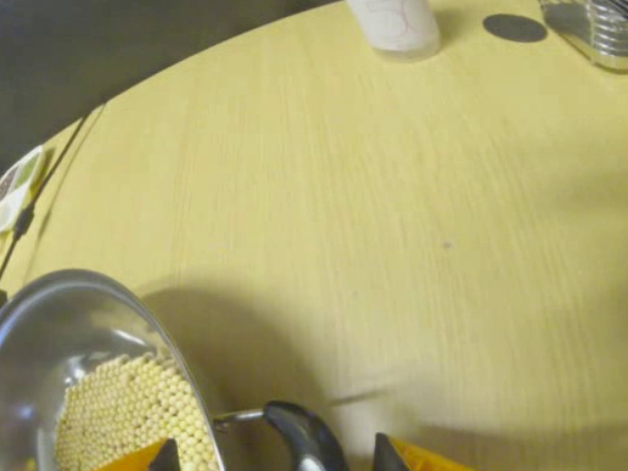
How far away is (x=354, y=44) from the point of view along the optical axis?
0.315 m

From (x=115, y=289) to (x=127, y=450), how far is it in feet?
0.463

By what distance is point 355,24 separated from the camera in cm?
33.1

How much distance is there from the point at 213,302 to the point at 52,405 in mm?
179

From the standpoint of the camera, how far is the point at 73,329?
225mm

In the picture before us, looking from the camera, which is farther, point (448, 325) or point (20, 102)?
point (20, 102)

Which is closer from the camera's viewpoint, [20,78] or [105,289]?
[105,289]

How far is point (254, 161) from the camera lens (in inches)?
11.35

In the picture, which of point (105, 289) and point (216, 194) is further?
point (216, 194)

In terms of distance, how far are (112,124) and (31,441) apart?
414 millimetres

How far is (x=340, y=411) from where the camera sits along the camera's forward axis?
0.180 m

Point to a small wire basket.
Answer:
(605,12)

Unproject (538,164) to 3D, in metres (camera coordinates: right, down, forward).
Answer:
(0.133, -0.052, 0.201)

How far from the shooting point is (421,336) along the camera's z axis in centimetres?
18.4

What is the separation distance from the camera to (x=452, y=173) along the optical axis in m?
0.221

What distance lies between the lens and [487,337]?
0.171 meters

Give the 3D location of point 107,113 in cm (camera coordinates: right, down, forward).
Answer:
(-26.9, -19.9, 45.4)

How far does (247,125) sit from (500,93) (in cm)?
20.0
